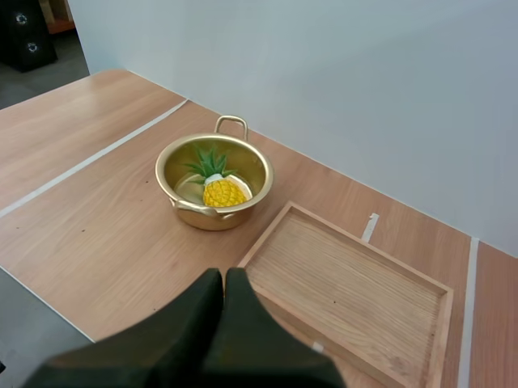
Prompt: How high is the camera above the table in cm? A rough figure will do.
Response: The lens's height over the table is 38 centimeters.

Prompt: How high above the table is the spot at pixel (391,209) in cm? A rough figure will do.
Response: Relative to the table, the height of the spot at pixel (391,209) is 0 centimeters.

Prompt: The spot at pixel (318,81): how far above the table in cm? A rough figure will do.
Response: Relative to the table, the height of the spot at pixel (318,81) is 15 centimeters.

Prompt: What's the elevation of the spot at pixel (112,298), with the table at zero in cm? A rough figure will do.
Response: The spot at pixel (112,298) is 0 centimeters above the table.

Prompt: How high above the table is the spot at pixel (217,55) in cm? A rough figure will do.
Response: Measured up from the table, the spot at pixel (217,55) is at 12 centimeters.

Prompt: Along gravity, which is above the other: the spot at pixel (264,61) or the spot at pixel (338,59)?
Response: The one that's higher is the spot at pixel (338,59).

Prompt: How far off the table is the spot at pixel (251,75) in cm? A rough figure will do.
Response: Measured up from the table, the spot at pixel (251,75) is at 11 centimeters.

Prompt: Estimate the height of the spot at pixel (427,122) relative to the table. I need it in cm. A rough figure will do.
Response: Relative to the table, the height of the spot at pixel (427,122) is 16 centimeters.

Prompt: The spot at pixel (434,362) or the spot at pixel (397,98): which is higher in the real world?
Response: The one that's higher is the spot at pixel (397,98).

